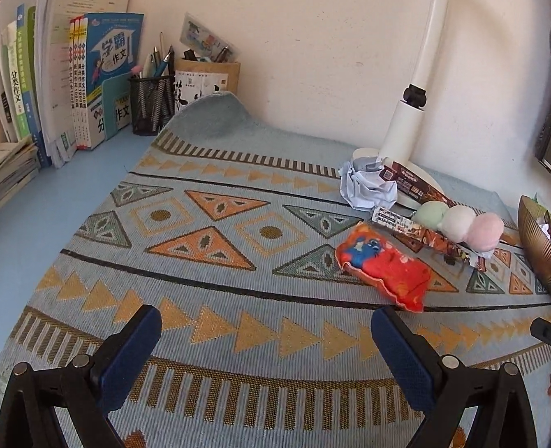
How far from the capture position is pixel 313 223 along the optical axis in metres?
0.239

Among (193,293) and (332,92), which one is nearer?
(193,293)

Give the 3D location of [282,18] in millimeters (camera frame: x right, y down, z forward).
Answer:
(15, -322, 300)

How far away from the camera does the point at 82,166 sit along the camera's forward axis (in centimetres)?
26.3

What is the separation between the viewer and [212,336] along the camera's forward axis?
0.138 metres

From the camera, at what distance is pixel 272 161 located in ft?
1.073

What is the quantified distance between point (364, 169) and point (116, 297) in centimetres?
25.0

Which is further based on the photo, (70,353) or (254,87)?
(254,87)

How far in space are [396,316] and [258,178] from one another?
0.226m

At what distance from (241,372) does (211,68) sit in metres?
0.339

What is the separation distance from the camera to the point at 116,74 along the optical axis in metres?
0.293

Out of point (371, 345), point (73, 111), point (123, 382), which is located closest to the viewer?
point (123, 382)

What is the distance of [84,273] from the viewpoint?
0.486 feet

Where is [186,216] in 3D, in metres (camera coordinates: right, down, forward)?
(-0.080, -0.007, 0.217)

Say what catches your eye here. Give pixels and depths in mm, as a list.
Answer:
- red pouch (386, 266): 178 mm
- plush (458, 223): 208 mm
- patterned mat (226, 289): 167 mm
- pen cup (152, 103): 331 mm

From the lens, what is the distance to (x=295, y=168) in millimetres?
321

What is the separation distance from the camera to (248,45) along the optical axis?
0.331 m

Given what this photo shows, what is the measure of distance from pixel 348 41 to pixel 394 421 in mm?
462
